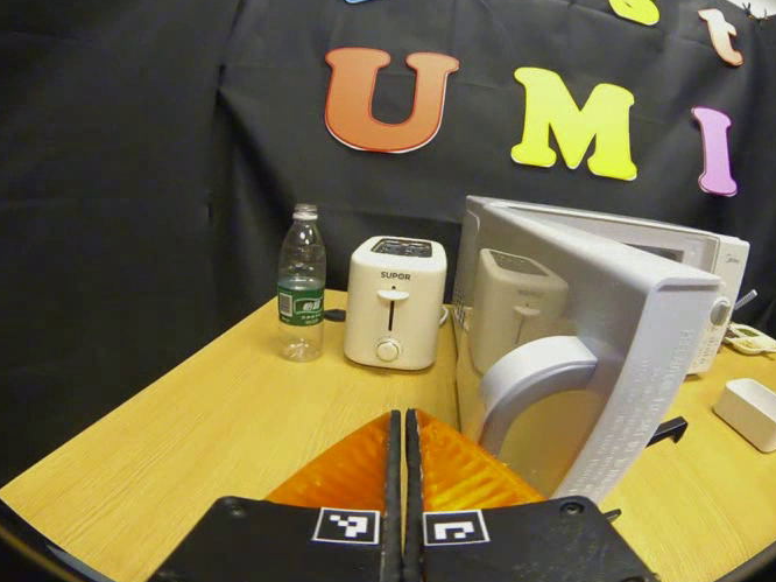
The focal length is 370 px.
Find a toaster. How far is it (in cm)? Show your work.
Position in the image: (396, 316)
Opposite edges: (348, 300), (442, 307)
Size in pixels = √((442 - 348)² + (307 - 300)²) = 94 px
Real size ≈ 11.4 cm
Depth = focal length × real size / size in pixels = 370 × 11.4 / 94 = 44.9 cm
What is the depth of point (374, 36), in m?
0.760
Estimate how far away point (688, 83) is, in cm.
75.1
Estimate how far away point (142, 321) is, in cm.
60.9
